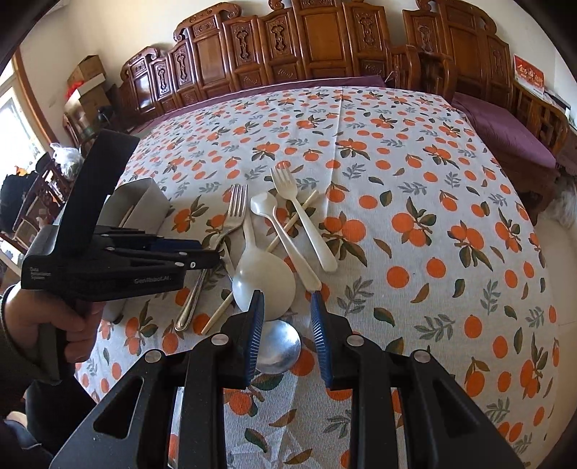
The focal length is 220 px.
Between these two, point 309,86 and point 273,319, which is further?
point 309,86

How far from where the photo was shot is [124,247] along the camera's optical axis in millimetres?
165

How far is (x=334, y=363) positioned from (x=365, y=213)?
18.3 centimetres

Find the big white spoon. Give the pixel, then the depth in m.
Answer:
(264,277), 0.177 m

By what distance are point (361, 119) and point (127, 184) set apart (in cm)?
43.2

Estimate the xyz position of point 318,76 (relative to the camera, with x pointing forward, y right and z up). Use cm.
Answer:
(94.7, 17.0, 90.6)

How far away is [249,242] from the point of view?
21.5cm

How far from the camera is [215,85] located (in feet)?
3.619

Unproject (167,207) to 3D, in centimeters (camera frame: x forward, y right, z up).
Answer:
(29.7, -17.9, 5.4)

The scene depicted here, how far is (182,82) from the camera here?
3.664ft

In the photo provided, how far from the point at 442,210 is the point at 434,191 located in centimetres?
3.0

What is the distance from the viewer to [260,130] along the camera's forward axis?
15.30 inches

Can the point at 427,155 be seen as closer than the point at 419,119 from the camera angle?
Yes

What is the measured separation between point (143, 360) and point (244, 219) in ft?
0.665

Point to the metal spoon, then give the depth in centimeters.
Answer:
(279,346), 14.6 centimeters

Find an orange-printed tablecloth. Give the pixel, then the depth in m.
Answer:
(414, 180), 0.238 m

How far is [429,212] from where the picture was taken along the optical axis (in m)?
0.206

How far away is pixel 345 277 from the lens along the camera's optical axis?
186mm

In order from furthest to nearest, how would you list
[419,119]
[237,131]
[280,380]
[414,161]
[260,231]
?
[237,131], [419,119], [414,161], [260,231], [280,380]

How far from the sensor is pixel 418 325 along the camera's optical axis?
14.7cm
